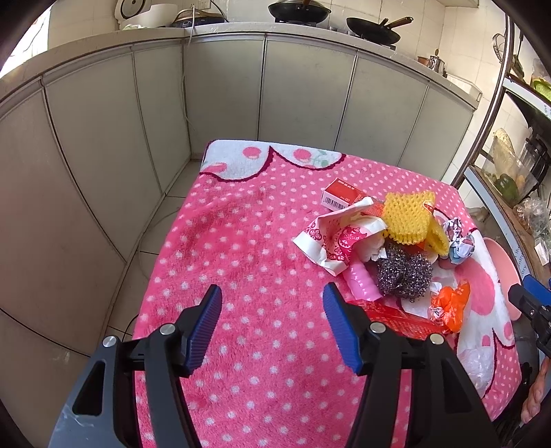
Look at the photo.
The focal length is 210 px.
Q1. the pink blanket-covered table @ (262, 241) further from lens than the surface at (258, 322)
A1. yes

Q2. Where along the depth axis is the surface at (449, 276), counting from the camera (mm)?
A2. 213 mm.

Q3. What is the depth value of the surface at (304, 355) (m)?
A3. Roughly 0.153 m from the viewpoint.

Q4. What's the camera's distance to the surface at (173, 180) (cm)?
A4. Roughly 94.5 cm from the viewpoint.

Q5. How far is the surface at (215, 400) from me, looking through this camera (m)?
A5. 0.121 m or so.

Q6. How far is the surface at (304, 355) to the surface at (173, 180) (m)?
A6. Looks like 1.018 m.

